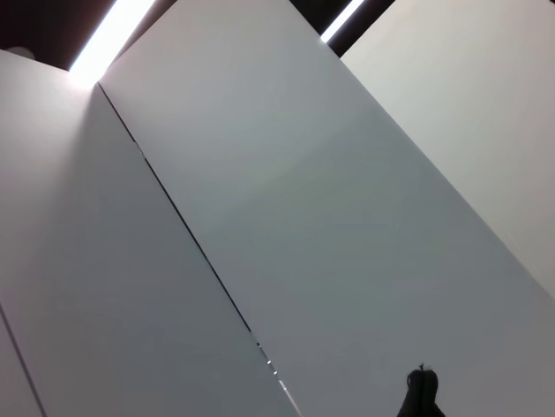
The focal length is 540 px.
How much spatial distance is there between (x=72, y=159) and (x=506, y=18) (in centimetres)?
219.6

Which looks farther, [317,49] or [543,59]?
[543,59]

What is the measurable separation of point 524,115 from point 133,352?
2102 mm

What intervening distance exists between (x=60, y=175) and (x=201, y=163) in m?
0.251

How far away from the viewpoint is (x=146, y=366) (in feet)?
2.225

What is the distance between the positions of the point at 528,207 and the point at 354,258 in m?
1.662

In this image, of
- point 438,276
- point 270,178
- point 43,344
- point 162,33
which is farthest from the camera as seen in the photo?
point 162,33

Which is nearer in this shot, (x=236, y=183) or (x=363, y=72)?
(x=236, y=183)

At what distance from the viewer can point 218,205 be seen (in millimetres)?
942

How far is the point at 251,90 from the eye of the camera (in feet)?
3.167

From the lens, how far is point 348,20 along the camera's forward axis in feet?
10.937

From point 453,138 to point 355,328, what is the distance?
5.953ft

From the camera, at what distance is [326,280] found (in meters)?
0.828

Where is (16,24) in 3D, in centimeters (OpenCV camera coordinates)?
(-141.1, -99.6, 292.0)

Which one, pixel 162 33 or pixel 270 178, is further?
pixel 162 33

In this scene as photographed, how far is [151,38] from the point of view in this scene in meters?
1.089

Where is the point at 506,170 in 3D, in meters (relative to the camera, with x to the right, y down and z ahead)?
(0.953, -0.157, 2.278)

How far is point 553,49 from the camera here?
2.311m

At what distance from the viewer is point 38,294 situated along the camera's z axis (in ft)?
2.075

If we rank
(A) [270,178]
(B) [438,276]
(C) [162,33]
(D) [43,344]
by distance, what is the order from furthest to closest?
(C) [162,33]
(A) [270,178]
(B) [438,276]
(D) [43,344]

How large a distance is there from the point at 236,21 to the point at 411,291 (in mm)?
588

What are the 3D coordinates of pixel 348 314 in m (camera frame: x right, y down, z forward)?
(0.105, 0.159, 0.803)

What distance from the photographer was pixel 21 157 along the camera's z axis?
0.776 meters
